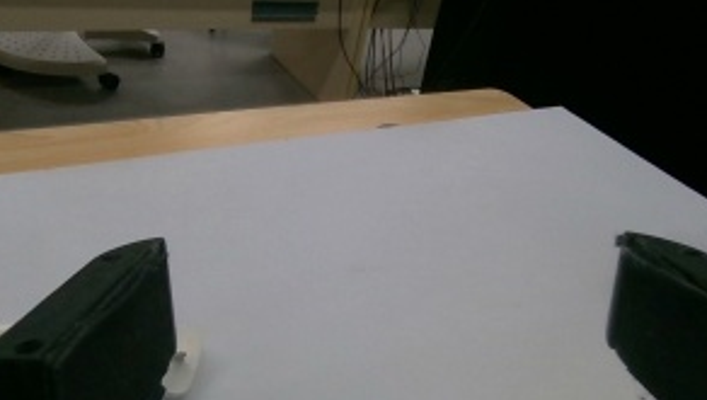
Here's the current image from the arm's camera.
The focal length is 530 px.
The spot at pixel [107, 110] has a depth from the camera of 1589 millimeters.
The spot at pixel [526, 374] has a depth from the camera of 319 millimeters.
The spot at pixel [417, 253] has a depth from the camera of 394 millimeters.
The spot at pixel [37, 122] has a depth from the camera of 1466 millimeters.
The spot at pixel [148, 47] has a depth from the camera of 1976 millimeters.
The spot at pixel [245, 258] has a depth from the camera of 354 millimeters.
